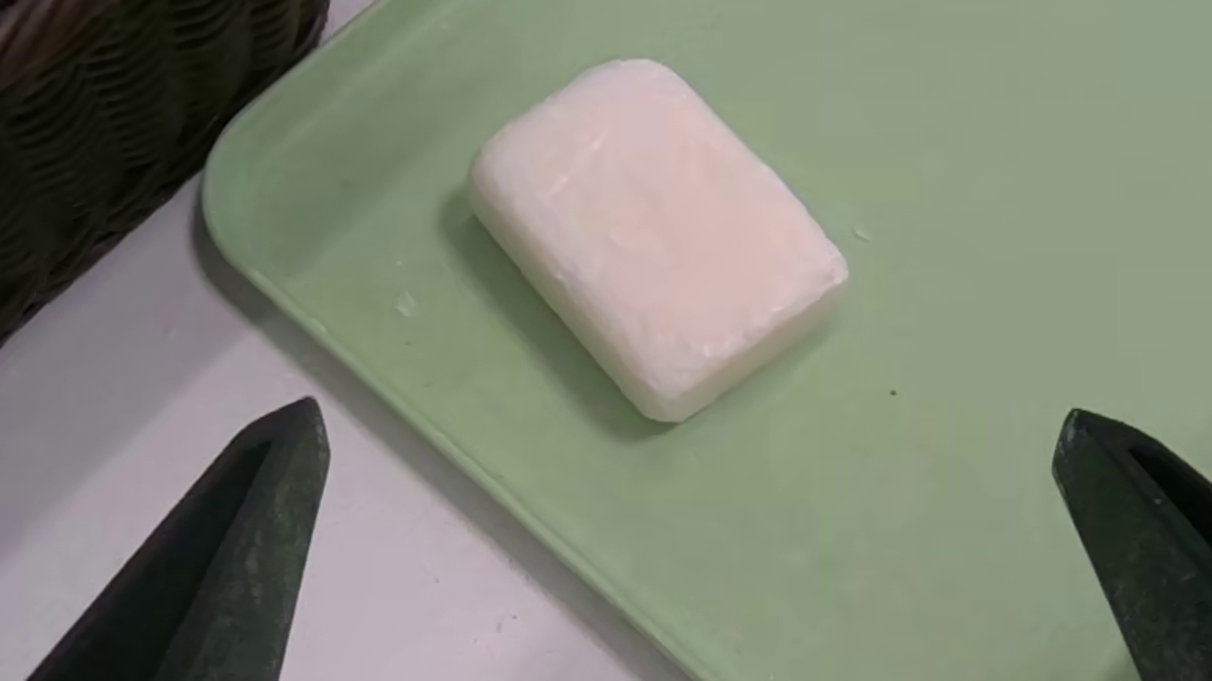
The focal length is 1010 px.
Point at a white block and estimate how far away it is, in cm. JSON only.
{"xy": [658, 233], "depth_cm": 23.8}
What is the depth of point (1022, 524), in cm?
24.1
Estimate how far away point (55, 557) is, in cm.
24.4
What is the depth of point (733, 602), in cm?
23.5
